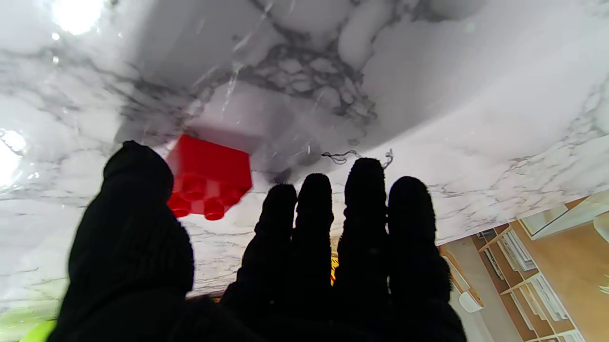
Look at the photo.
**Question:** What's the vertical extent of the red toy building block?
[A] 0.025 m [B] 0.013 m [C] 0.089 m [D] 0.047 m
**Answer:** [A] 0.025 m

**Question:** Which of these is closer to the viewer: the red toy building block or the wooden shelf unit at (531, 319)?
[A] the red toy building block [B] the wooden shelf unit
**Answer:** [A] the red toy building block

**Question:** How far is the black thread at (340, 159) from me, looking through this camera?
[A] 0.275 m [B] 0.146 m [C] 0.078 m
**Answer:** [B] 0.146 m

